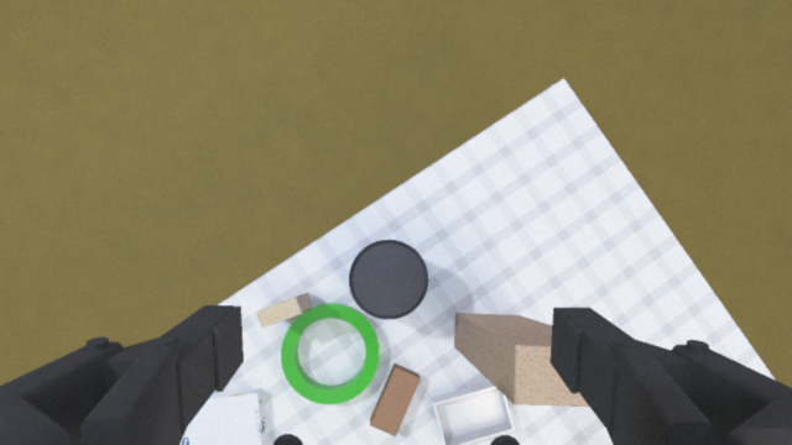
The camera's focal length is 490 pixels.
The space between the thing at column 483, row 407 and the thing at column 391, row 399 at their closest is 2.3 cm.
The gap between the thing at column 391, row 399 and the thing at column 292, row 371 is 1.6 cm.
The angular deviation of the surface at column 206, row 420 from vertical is 90 deg.
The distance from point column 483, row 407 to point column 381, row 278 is 21.6 cm.
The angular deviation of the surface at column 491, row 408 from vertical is 90 deg.
